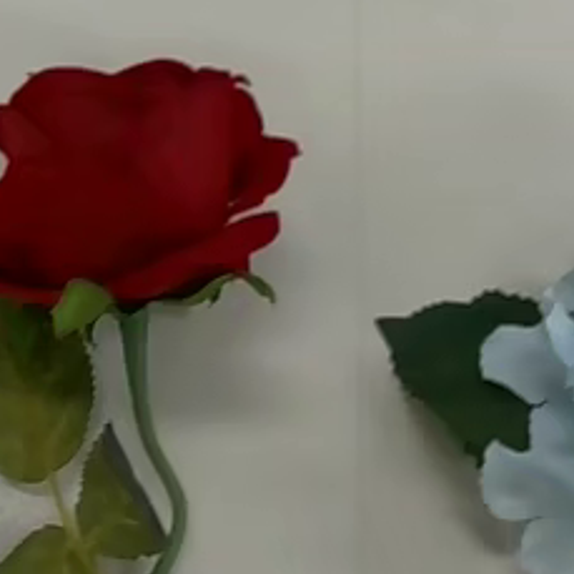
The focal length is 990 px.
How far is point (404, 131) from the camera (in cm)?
34.0
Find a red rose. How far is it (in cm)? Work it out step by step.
Location: (159, 179)
Edges: (1, 179), (279, 187)
Apparent size = √((279 − 1)² + (187 − 179)²) = 278 px
Actual size ≈ 7.1 cm
Distance = focal length × actual size / apparent size = 990 × 7.1 / 278 = 25.3 cm
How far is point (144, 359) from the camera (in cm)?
29.2
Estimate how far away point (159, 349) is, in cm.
29.8
